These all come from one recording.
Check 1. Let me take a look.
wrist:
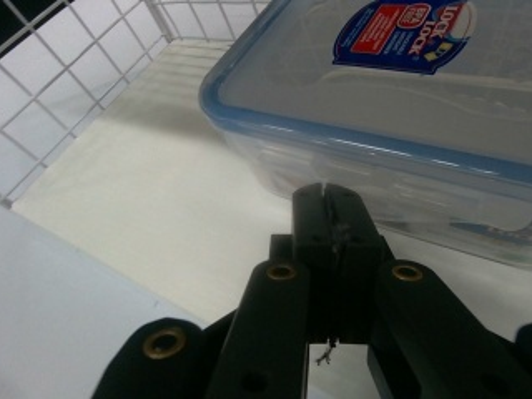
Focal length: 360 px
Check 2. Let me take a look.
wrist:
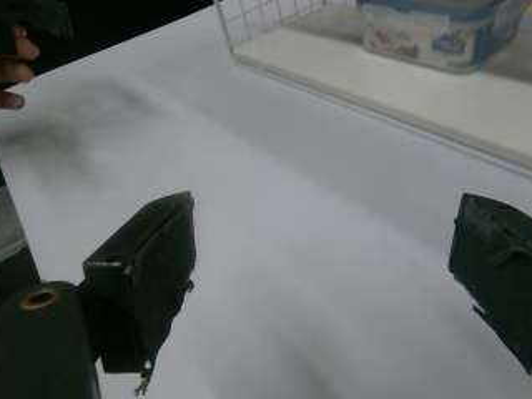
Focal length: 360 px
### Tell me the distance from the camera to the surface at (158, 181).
About 287 mm

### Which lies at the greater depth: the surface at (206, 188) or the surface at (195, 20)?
The surface at (195, 20)

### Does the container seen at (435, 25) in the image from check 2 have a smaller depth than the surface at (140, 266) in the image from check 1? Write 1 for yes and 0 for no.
0

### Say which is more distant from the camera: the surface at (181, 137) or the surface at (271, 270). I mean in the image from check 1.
The surface at (181, 137)

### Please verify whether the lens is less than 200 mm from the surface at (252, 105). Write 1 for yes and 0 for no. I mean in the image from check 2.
0

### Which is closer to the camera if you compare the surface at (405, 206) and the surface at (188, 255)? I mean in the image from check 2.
The surface at (188, 255)

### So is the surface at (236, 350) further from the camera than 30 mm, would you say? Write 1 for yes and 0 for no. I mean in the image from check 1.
1

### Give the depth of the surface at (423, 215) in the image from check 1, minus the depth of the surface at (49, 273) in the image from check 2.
-150 mm

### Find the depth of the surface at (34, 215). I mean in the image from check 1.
About 196 mm

